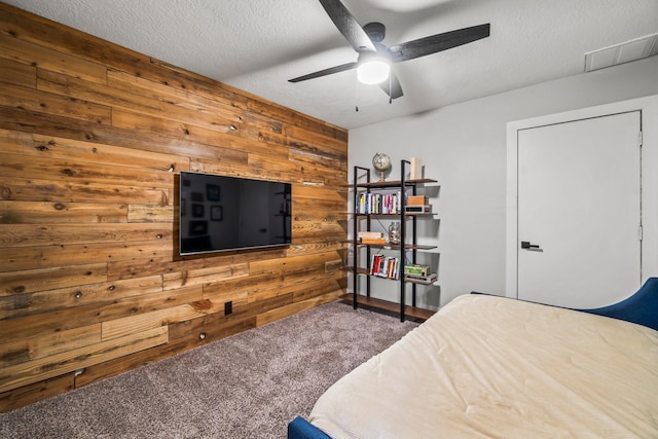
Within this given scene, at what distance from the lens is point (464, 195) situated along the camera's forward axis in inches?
130

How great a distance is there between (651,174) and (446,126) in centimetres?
178

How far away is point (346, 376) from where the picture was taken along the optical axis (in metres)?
1.14

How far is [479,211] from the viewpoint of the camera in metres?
3.20

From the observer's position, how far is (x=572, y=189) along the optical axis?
2.69 meters

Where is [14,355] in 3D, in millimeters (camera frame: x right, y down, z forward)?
(-1967, 850, 1810)

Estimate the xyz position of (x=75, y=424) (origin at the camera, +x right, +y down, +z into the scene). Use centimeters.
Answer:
(-148, 120, 169)

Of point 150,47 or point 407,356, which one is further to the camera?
point 150,47

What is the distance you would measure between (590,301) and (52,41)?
4692mm

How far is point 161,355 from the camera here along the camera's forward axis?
2.43m

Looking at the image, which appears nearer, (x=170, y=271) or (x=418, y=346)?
(x=418, y=346)

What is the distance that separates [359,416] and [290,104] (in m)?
3.17

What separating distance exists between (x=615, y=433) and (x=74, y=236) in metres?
2.91

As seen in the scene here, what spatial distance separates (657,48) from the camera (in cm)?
224

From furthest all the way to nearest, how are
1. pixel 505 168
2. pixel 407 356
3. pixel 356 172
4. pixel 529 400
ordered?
pixel 356 172 > pixel 505 168 > pixel 407 356 > pixel 529 400

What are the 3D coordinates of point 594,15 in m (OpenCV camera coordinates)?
(1.72, -1.32, 1.87)

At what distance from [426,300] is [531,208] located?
5.08 ft

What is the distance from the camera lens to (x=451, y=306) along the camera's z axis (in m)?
2.01

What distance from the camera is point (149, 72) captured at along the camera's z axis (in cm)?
236

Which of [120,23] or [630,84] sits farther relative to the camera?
[630,84]

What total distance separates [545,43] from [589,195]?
140cm

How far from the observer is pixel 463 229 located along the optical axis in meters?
3.31

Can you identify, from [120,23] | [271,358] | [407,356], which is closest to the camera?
[407,356]
